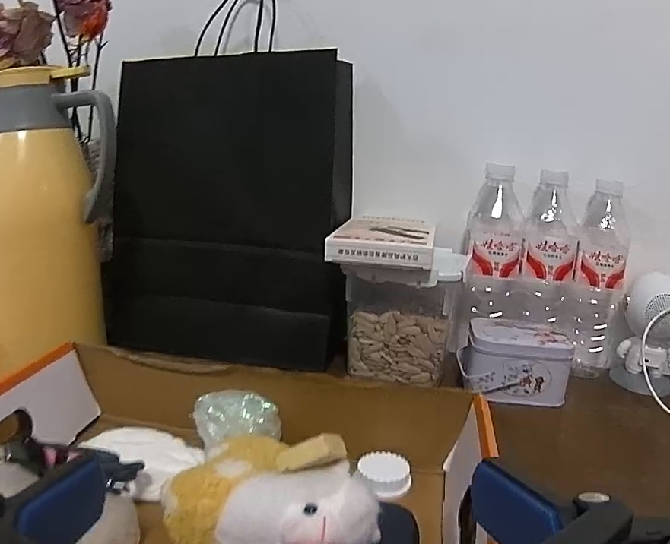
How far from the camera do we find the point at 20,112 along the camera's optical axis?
45.8 centimetres

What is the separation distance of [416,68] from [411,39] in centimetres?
3.5

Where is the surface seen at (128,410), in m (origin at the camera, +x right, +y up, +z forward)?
(-0.171, -0.113, 0.435)

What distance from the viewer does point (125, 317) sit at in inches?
24.45

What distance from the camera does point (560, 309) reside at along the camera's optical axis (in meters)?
0.59

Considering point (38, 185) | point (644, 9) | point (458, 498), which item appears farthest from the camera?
point (644, 9)

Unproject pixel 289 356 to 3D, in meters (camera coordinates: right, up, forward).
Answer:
(-0.047, -0.088, 0.583)

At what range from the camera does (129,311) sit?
0.62 metres

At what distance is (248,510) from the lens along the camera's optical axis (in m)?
0.26

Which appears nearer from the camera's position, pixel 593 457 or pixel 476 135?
pixel 593 457

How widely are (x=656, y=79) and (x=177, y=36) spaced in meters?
0.58

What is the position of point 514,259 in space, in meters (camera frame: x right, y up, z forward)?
(0.194, 0.016, 0.590)

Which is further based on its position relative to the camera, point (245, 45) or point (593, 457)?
point (245, 45)

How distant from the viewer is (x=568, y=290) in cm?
58.5

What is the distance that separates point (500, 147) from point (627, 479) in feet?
1.25

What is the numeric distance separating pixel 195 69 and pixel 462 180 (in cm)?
31.8

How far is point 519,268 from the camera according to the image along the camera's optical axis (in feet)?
1.94

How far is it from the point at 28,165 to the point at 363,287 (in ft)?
1.11

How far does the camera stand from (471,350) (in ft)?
1.75

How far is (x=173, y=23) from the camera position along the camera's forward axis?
2.132 ft

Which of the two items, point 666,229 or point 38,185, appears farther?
point 666,229

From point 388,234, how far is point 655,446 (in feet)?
1.08

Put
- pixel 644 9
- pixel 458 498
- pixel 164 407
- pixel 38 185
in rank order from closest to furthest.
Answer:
1. pixel 458 498
2. pixel 164 407
3. pixel 38 185
4. pixel 644 9
